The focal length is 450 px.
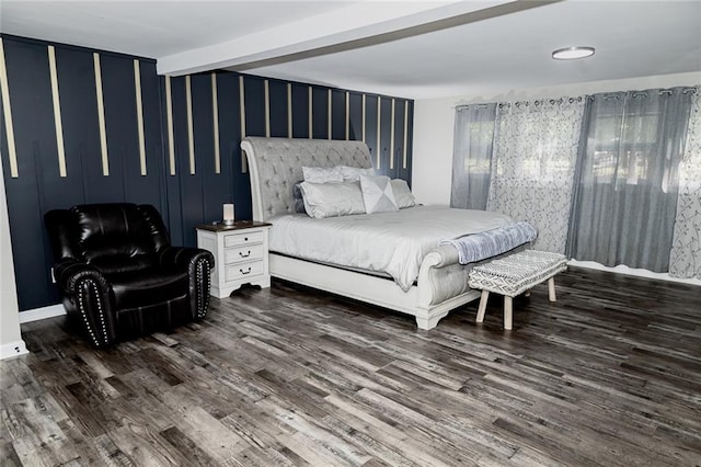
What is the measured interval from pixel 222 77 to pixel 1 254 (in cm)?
272

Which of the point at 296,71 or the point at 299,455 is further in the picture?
the point at 296,71

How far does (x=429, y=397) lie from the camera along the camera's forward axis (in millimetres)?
2580

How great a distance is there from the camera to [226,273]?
14.4 ft

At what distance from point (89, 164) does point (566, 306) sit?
446 centimetres

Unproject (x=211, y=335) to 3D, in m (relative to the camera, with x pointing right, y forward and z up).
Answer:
(-1.05, 3.44, -0.77)

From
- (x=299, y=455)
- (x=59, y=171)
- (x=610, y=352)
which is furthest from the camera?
(x=59, y=171)

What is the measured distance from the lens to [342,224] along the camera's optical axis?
426 cm

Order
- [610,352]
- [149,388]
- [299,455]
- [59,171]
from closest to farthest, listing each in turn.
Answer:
[299,455] → [149,388] → [610,352] → [59,171]

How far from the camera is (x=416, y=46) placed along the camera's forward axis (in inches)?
148

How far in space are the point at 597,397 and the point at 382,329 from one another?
156 centimetres

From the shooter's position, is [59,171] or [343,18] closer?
[343,18]

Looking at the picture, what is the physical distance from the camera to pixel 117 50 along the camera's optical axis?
3943 mm

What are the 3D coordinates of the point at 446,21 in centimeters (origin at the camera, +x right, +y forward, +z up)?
(64, 303, 141)

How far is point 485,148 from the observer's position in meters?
6.38

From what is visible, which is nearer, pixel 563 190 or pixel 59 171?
pixel 59 171

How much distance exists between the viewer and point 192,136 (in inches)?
181

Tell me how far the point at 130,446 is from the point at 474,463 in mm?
1572

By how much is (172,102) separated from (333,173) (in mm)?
1819

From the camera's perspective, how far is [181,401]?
2.50m

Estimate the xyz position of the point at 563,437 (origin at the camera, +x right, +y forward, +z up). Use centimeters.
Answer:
(103, 220, -99)

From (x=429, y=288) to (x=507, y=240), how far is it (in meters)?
1.15

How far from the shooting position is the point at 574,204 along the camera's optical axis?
5645mm
